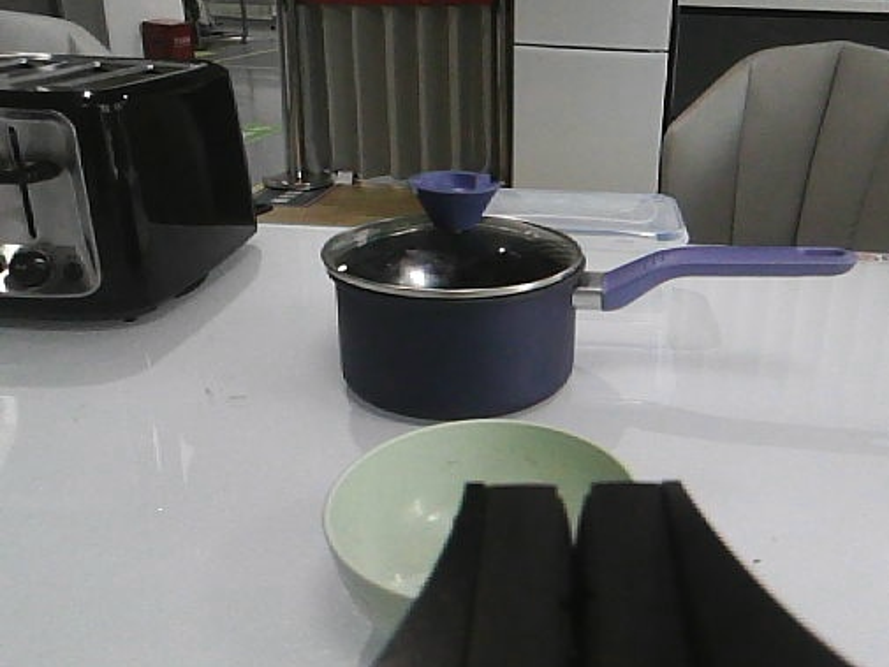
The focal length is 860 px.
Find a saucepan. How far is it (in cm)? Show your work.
Position in the image: (458, 319)
Edges: (337, 305), (854, 262)
Span in pixels = √((854 - 337)² + (305 - 262)²) = 519 px
Actual span ≈ 33.7 cm
Distance from the camera = focal length · actual span / span in pixels = 860 · 33.7 / 519 = 55.8 cm
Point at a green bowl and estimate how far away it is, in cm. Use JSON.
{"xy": [409, 490], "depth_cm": 42.3}
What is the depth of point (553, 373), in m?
0.578
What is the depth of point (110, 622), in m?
0.377
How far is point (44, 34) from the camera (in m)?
1.649
